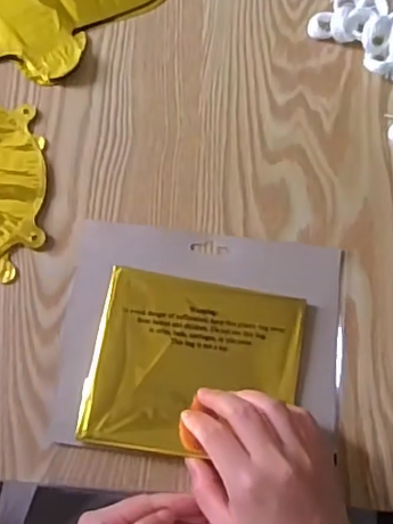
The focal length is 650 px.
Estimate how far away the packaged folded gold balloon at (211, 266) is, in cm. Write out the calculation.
Edge pixels: (61, 333), (342, 333)
Actual size ~ 20.1 cm
Apparent size = 342 - 61 = 281 px
Depth = focal length * actual size / apparent size = 650 * 20.1 / 281 = 46.5 cm
